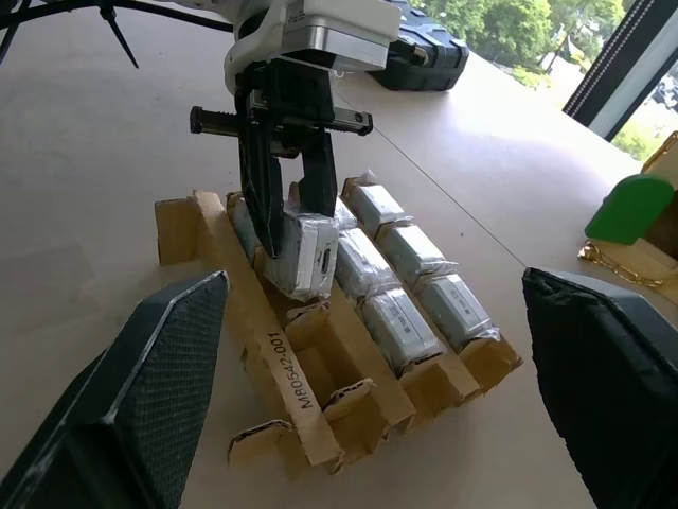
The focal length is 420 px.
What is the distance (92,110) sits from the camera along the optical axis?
13.94 inches

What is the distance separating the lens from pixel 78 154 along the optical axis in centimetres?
31.5

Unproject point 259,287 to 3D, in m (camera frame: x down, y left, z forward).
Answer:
(0.019, 0.042, 0.235)

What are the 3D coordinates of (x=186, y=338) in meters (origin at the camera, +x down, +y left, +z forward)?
(0.016, 0.027, 0.077)

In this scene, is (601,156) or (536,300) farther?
(601,156)

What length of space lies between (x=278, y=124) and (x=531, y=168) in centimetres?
39.9

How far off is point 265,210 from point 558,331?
162mm

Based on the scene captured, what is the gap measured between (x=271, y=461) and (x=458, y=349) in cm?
11.9

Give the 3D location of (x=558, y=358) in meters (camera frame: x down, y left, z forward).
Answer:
(0.021, -0.044, 0.082)

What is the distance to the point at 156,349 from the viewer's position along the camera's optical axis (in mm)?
66

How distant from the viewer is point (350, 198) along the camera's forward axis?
31.2 cm

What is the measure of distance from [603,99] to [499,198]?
1.810ft

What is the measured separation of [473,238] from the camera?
1.261 ft

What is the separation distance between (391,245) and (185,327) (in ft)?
0.725

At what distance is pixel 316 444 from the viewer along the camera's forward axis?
7.11 inches

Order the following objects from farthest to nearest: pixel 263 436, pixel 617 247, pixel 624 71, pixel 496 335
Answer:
pixel 624 71 → pixel 617 247 → pixel 496 335 → pixel 263 436

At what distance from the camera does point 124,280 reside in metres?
0.257

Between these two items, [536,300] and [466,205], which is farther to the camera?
[466,205]

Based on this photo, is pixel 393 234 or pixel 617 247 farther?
pixel 617 247

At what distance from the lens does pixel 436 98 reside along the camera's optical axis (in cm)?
59.8

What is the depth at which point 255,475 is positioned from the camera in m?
0.198

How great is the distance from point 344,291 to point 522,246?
226 millimetres

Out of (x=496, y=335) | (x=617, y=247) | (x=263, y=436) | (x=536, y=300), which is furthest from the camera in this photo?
(x=617, y=247)
